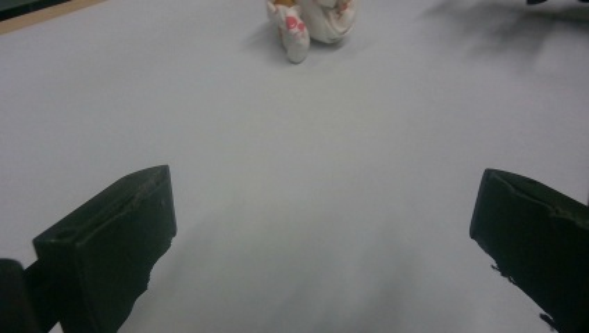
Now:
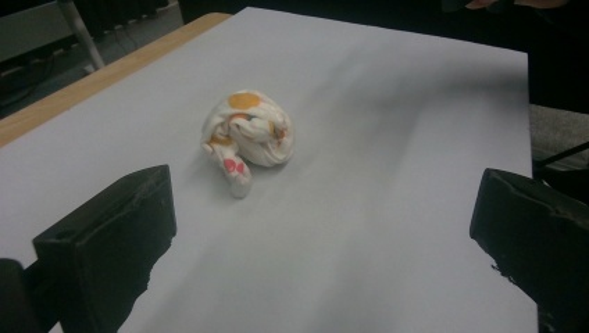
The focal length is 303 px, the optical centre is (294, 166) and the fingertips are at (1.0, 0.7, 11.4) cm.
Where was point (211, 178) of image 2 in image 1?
[269, 47]
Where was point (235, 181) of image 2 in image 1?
[293, 40]
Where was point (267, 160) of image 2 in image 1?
[326, 31]
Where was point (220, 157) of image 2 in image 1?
[282, 16]
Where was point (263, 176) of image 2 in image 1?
[319, 52]
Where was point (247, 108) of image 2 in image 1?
out of view
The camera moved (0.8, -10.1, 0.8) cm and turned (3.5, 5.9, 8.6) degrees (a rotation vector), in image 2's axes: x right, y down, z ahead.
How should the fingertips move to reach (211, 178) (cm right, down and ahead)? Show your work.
Match in image 1: (269, 47)
Lens distortion: small
Without the rotation = (269, 47) rotated by (-3.5, -5.9, -8.6) degrees = (222, 73)
Shift in y = 73 - 178 = -105 px
Pixels from centre = 73 - 166 = -93 px
Depth = (focal length * move down - pixels from centre * move ahead) / shift = (303 * (-10.1) - (-93) * 0.8) / (-105) = (-3060.3 - (-74.4)) / (-105) = -2985.9 / (-105) = 28.4 cm
Right of the camera = (x - centre x) * depth / focal length = (211 - 294) * 28.4 / 303 = -7.8 cm
Down from the camera = (y - centre y) * depth / focal length = (178 - 166) * 28.4 / 303 = 1.1 cm
Offset = (right, down, depth) - fingertips = (-7.8, 1.1, 28.4) - (1.0, 0.7, 11.4) = (-8.8, 0.4, 17.0) cm
Is that point where the fingertips would close? no
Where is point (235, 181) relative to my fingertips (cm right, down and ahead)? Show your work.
Match in image 1: (293, 40)
Lens distortion: small
Without the rotation = (293, 40) rotated by (-3.5, -5.9, -8.6) degrees = (245, 64)
Shift in y = 64 - 181 = -117 px
Pixels from centre = 64 - 166 = -102 px
Depth = (focal length * move down - pixels from centre * move ahead) / shift = (303 * (-10.1) - (-102) * 0.8) / (-117) = (-3060.3 - (-81.6)) / (-117) = -2978.7 / (-117) = 25.5 cm
Right of the camera = (x - centre x) * depth / focal length = (235 - 294) * 25.5 / 303 = -5.0 cm
Down from the camera = (y - centre y) * depth / focal length = (181 - 166) * 25.5 / 303 = 1.3 cm
Offset = (right, down, depth) - fingertips = (-5.0, 1.3, 25.5) - (1.0, 0.7, 11.4) = (-6.0, 0.6, 14.1) cm
Is that point where the fingertips would close? no
